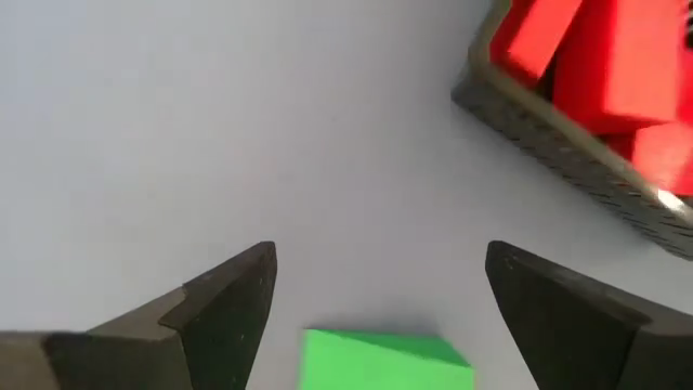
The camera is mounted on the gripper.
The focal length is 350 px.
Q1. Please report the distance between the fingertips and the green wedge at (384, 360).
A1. 4.8 centimeters

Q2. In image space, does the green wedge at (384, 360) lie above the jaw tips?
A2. no

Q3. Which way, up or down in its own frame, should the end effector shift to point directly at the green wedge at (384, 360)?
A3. down

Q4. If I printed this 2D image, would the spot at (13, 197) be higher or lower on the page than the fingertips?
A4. higher

